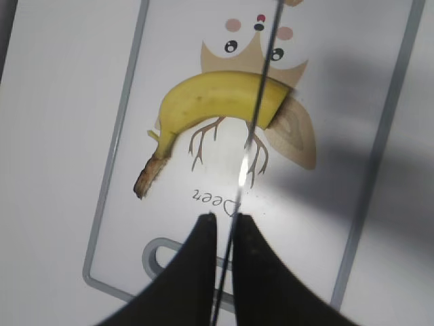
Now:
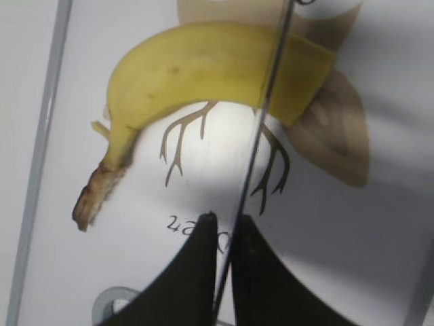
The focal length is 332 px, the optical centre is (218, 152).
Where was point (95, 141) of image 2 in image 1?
[149, 142]
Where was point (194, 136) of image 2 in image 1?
[210, 139]
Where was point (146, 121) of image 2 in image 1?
[181, 128]
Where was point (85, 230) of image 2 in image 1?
[141, 198]
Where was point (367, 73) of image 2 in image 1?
[312, 100]
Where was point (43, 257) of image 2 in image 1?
[111, 218]
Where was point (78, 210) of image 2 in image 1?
[137, 185]
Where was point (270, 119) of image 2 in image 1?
[257, 128]
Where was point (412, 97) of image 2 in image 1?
[339, 114]
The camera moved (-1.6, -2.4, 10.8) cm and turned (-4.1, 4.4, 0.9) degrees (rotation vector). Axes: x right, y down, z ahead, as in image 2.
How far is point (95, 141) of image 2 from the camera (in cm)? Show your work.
Same point in image 1: (149, 142)
Lens distortion: small
Without the rotation = (149, 142) rotated by (4.1, -4.4, -0.9) degrees = (121, 119)
Disparity in x = 121 − 95 = 26 px
Pixels from centre = 121 − 218 = -97 px
Depth = (focal length × move right − pixels from centre × move ahead) / disparity = (332 × (-1.6) − (-97) × 10.8) / 26 = (-531.2 − (-1047.6)) / 26 = 516.4 / 26 = 19.9 cm
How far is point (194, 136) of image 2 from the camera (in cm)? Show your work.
Same point in image 1: (210, 139)
Lens distortion: small
Without the rotation = (210, 139) rotated by (4.1, -4.4, -0.9) degrees = (184, 115)
Disparity in y = 115 − 136 = -21 px
Pixels from centre = 115 − 152 = -37 px
Depth = (focal length × move down − pixels from centre × move ahead) / disparity = (332 × (-2.4) − (-37) × 10.8) / (-21) = (-796.8 − (-399.6)) / (-21) = -397.2 / (-21) = 18.9 cm
